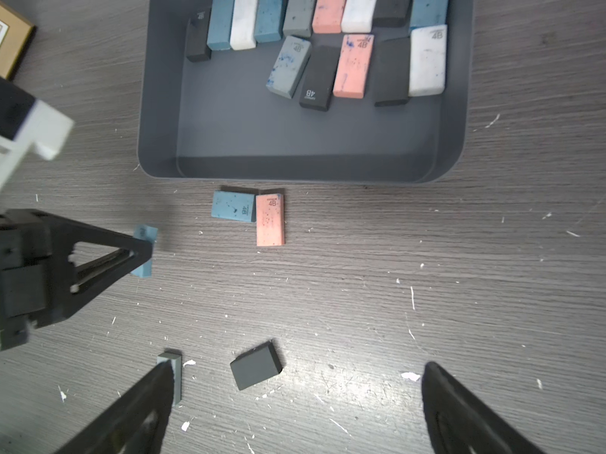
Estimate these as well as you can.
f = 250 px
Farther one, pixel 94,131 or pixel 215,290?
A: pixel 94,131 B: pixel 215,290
A
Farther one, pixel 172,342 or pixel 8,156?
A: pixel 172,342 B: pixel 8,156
A
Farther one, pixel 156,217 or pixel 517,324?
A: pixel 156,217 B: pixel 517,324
A
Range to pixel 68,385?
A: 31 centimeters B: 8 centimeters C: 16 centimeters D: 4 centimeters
A
